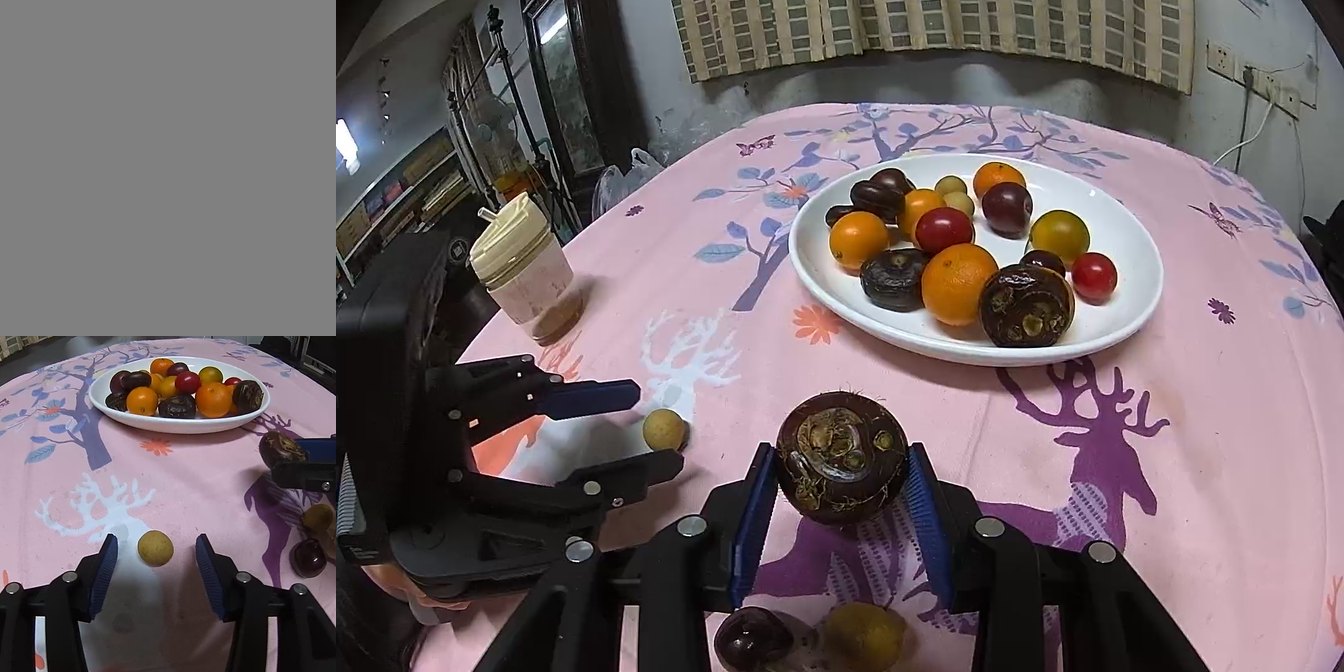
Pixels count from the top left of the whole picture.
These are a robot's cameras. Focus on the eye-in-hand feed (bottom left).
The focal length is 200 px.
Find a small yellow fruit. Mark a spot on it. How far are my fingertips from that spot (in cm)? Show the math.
Where the fingertips would meet: pixel (155, 542), depth ≈ 13.1 cm
Small yellow fruit: pixel (155, 547), depth ≈ 12.0 cm
Forward = object depth - fingertip depth = 12.0 - 13.1 = -1.1 cm
Right of the fingertips ≈ 0.0 cm
Down from the fingertips ≈ 0.1 cm
Total distance = sqrt(forward^2 + right^2 + down^2) = sqrt((-1.1)^2 + 0.0^2 + 0.1^2) = 1.1 cm
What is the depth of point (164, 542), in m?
0.122
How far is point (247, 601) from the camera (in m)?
0.060
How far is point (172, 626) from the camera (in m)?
0.103
